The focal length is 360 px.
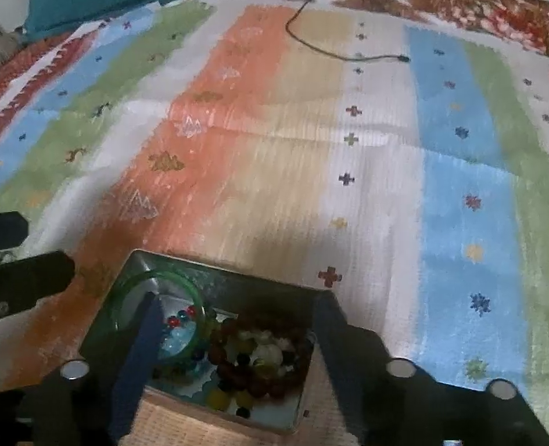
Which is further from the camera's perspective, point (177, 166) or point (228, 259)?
point (177, 166)

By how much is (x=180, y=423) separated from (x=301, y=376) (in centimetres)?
9.1

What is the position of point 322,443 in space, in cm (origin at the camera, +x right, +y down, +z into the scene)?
(3.5, 14.9, 20.8)

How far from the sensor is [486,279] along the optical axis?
281 mm

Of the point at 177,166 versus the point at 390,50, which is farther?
the point at 390,50

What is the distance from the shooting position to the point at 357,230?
318 millimetres

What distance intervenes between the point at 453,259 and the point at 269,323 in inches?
6.91

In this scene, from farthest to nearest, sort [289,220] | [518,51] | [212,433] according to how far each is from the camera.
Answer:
[518,51] > [289,220] > [212,433]

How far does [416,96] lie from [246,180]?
27.0cm

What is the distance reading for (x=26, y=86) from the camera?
20.07 inches

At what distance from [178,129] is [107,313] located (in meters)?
0.26

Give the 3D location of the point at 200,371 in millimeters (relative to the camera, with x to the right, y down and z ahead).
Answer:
(-53, 109, 242)

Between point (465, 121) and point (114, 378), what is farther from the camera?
point (465, 121)

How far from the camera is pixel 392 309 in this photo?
26.8 centimetres

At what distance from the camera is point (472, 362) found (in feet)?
0.78

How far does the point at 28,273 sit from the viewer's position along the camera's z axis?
0.10 m

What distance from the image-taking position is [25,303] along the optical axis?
0.10 meters

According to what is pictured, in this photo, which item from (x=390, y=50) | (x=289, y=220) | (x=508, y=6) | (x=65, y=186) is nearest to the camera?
(x=289, y=220)

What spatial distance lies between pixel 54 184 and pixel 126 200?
112 mm

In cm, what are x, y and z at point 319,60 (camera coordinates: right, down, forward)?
(7.1, -24.4, 49.6)

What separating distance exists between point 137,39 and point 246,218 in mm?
476

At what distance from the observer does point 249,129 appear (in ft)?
1.33

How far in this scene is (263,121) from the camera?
412 millimetres
